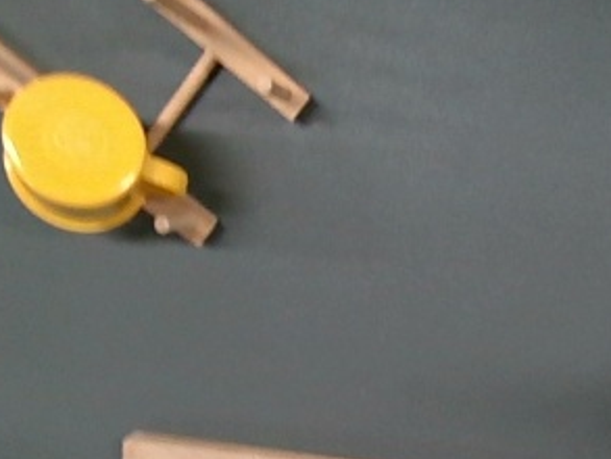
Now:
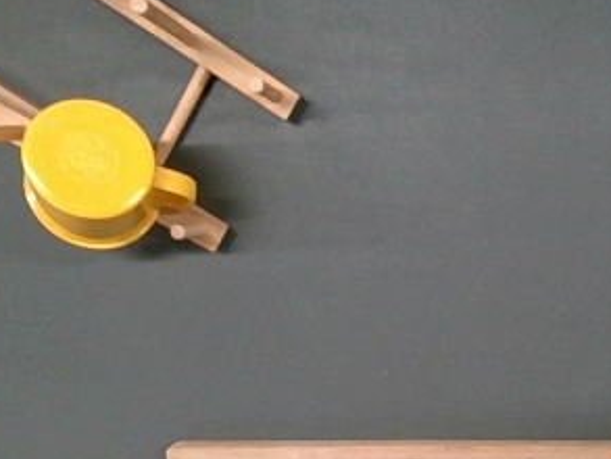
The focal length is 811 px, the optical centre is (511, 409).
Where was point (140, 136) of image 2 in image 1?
[133, 123]
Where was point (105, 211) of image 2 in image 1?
[86, 198]
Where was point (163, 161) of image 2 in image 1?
[156, 147]
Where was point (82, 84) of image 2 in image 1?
[80, 48]
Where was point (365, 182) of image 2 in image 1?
[367, 195]
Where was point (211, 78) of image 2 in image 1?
[218, 66]
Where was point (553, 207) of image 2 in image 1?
[558, 249]
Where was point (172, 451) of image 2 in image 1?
[129, 442]
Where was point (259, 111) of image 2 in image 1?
[265, 107]
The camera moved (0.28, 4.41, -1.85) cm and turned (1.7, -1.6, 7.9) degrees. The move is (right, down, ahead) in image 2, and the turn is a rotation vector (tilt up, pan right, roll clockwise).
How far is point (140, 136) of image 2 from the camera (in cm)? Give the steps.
Same point in image 1: (133, 123)
Lens distortion: small
Without the rotation = (133, 123) rotated by (-1.7, 1.6, -7.9) degrees = (130, 205)
Disparity in y = 205 - 136 = 69 px
Pixels from centre = 205 - 409 = -204 px
Depth = (focal length × move down - pixels from centre × move ahead) / disparity = (811 × 4.41 - (-204) × (-1.85)) / 69 = (3576.51 - 377.4) / 69 = 3199.11 / 69 = 46.4 cm
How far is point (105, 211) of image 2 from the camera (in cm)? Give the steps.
Same point in image 1: (86, 198)
Lens distortion: small
Without the rotation = (86, 198) rotated by (-1.7, 1.6, -7.9) degrees = (94, 284)
Disparity in y = 284 - 211 = 73 px
Pixels from centre = 284 - 409 = -125 px
Depth = (focal length × move down - pixels from centre × move ahead) / disparity = (811 × 4.41 - (-125) × (-1.85)) / 73 = (3576.51 - 231.25) / 73 = 3345.26 / 73 = 45.8 cm
